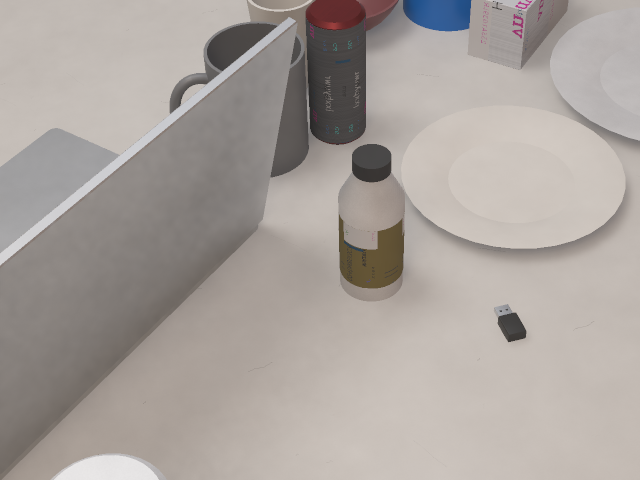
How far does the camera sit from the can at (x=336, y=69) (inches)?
41.1
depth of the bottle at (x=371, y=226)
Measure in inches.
35.4
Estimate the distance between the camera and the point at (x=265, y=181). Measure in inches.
38.4
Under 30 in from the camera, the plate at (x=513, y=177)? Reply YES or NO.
NO
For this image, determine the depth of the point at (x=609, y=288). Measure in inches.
37.8
